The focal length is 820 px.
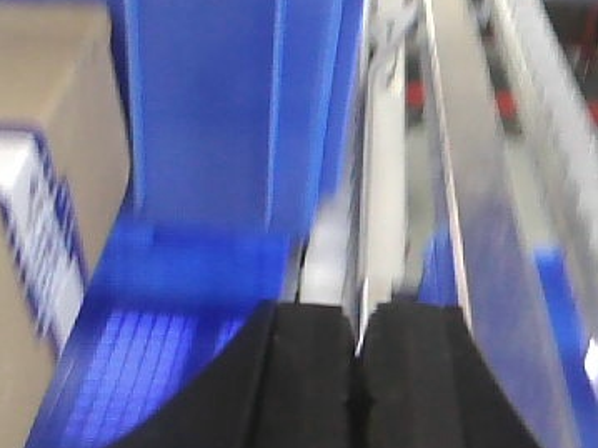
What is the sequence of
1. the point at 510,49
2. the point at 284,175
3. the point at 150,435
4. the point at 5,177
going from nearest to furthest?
the point at 150,435 → the point at 5,177 → the point at 284,175 → the point at 510,49

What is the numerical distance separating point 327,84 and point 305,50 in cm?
2.3

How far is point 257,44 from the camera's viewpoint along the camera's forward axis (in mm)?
353

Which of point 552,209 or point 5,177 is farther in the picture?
point 552,209

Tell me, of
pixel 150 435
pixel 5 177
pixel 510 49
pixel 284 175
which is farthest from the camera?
pixel 510 49

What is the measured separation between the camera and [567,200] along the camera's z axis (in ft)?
1.686

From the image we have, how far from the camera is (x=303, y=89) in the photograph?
369mm

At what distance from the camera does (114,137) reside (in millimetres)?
372

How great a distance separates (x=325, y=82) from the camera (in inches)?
14.56

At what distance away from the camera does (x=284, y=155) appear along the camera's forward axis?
39.4cm

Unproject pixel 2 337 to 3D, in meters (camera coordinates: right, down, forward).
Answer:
(-0.096, 0.037, 0.277)

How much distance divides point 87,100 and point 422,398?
27.5 centimetres

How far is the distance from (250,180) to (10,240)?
5.97 inches

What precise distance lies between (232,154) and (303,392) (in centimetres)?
30.8

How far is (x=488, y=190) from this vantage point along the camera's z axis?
1.611 ft

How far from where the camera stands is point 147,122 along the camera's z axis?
1.266ft

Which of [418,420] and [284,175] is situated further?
[284,175]

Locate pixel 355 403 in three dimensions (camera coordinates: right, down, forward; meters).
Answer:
(0.006, 0.020, 0.094)

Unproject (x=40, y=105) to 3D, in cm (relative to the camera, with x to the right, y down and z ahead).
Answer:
(-9.3, -4.3, 30.0)

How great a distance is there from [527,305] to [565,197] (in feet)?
0.486

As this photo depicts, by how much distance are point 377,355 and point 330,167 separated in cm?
31.9

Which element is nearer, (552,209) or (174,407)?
(174,407)

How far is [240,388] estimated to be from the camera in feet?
0.306
